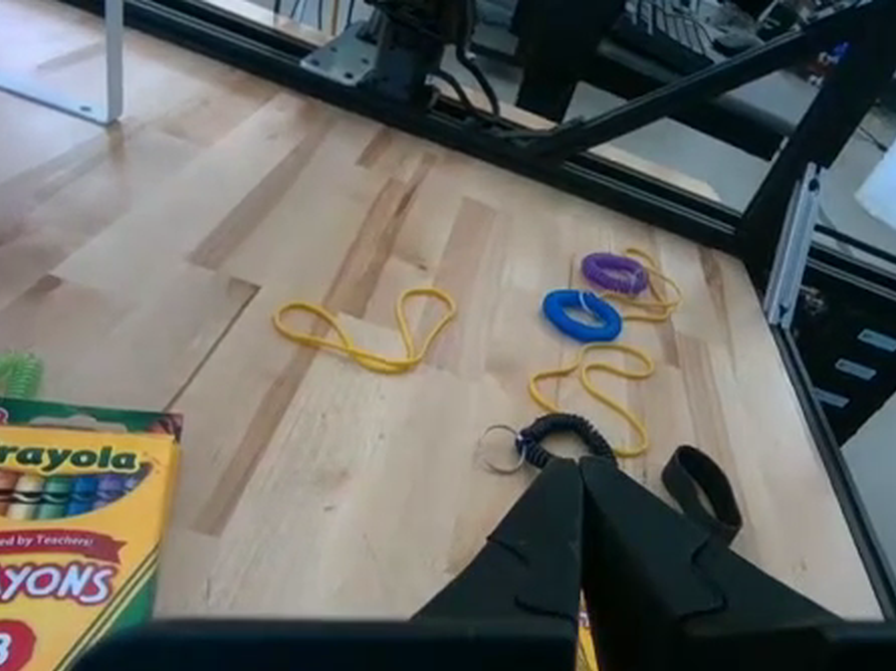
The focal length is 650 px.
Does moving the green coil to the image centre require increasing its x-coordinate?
Yes.

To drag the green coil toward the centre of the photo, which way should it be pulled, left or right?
Right.

